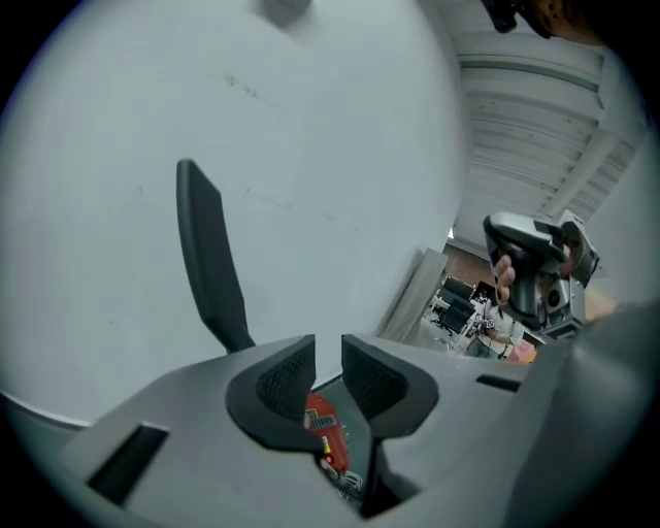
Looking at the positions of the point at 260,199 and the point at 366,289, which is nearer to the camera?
the point at 260,199

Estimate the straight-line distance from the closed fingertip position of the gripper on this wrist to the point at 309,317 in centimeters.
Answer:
36.6

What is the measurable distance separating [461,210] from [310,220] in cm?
469.9

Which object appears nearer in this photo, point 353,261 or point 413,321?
point 353,261

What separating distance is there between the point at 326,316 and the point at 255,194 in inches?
16.39

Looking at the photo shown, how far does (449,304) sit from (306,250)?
3946 mm

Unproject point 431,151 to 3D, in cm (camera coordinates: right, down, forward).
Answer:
(47.8, -52.7, 56.3)

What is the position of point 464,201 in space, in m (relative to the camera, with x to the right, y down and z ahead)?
(3.079, -1.401, 2.777)

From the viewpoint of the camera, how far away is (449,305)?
2.97 metres

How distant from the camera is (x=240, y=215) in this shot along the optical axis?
232 mm

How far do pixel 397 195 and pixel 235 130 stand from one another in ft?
1.69

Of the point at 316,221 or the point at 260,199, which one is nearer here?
the point at 260,199

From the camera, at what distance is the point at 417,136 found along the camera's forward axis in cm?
44.9

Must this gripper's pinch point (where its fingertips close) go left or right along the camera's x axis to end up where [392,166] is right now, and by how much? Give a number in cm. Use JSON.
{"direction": "right", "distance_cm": 18.9}

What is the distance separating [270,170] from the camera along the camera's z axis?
23.2 centimetres

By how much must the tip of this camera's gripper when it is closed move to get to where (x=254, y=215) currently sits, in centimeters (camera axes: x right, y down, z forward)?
(-13.9, -13.6, 13.7)

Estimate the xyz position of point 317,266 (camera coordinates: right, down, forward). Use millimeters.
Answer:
(-33, 10, 393)

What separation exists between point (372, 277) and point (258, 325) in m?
0.45

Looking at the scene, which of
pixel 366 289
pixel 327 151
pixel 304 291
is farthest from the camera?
pixel 366 289

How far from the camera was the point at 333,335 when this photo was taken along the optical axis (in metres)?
0.60

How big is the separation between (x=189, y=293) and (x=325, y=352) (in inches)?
22.61

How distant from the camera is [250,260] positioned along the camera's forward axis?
275 mm

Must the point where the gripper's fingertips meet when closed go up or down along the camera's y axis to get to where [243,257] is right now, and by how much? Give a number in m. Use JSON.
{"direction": "up", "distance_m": 0.063}

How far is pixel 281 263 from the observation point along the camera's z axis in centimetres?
32.1

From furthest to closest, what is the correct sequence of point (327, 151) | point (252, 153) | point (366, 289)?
point (366, 289)
point (327, 151)
point (252, 153)

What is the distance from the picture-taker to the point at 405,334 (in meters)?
0.87

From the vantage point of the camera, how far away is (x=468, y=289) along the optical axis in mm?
2782
